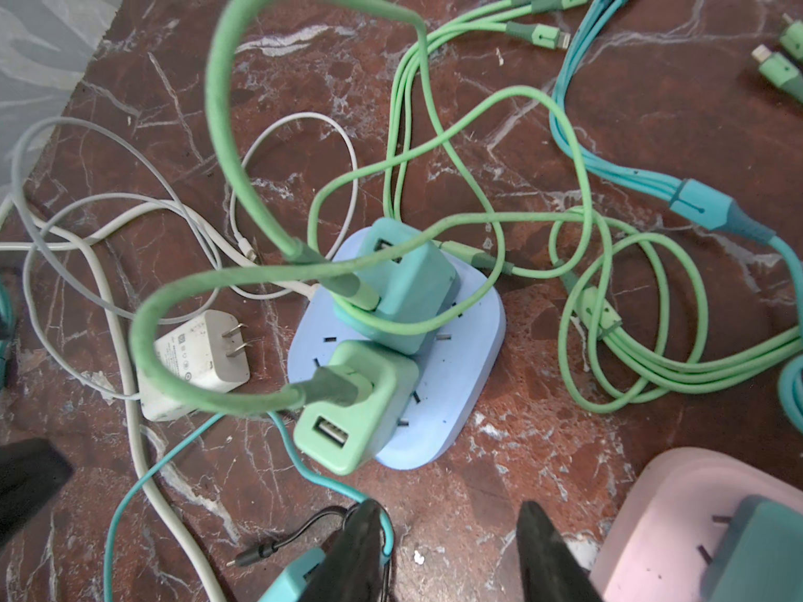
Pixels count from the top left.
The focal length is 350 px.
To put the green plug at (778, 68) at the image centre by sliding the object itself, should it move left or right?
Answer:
left
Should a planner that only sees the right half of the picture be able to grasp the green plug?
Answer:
yes
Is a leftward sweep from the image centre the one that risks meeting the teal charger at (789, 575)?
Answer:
no
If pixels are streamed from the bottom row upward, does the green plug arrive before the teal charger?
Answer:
no
